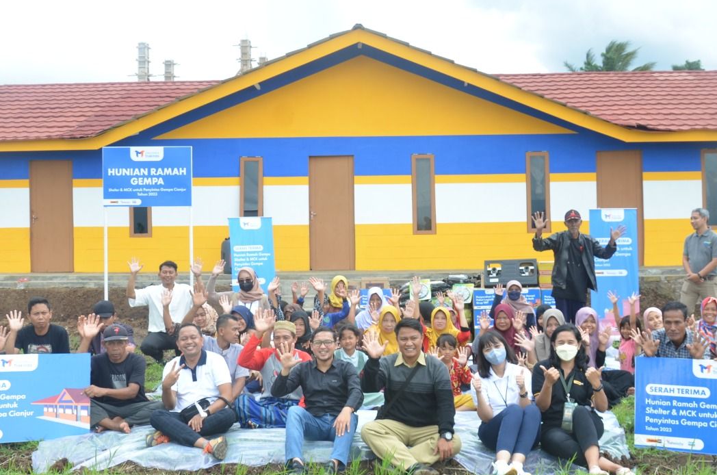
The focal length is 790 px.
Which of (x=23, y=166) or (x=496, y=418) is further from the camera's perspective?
(x=23, y=166)

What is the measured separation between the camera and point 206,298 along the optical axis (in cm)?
964

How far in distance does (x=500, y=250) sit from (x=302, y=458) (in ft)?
32.0

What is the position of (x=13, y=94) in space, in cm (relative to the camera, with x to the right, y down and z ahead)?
(-837, -349, 1947)

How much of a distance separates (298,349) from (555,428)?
3.27m

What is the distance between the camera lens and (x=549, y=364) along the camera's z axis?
267 inches

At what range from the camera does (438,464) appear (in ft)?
21.6

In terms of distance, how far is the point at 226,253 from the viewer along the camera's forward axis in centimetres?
1555

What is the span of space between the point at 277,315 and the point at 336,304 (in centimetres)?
88

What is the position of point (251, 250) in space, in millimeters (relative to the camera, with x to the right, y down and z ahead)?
(-1819, 207, 13626)

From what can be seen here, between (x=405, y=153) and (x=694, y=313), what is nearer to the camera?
(x=694, y=313)

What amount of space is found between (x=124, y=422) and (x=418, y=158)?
9315 millimetres

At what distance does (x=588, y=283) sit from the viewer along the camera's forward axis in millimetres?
9738

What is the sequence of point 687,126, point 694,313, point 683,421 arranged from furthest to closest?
point 687,126 > point 694,313 > point 683,421

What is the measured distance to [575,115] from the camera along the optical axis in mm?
14751

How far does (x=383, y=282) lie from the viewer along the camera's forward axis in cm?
1337

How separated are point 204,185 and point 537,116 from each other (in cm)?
678

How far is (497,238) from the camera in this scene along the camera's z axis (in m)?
15.7

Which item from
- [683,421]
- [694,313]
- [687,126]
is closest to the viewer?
[683,421]

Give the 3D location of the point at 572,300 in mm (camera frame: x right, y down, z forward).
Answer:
(2650, 773, 9758)

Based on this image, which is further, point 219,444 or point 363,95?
point 363,95

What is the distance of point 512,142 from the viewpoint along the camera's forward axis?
15541 millimetres

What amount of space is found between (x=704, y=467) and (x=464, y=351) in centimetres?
240
